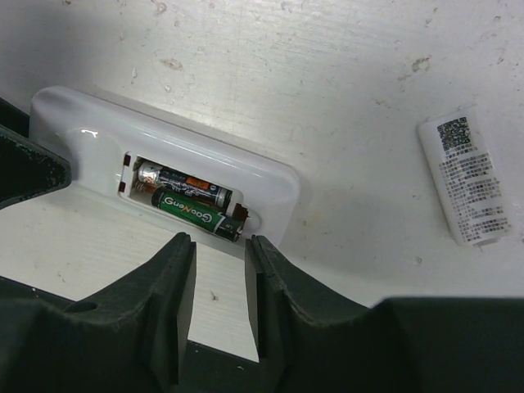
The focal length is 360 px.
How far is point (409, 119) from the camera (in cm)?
14.6
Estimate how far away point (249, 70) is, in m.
0.154
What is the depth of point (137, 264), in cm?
20.7
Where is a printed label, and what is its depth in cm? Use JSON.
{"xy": [465, 180], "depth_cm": 14.5}
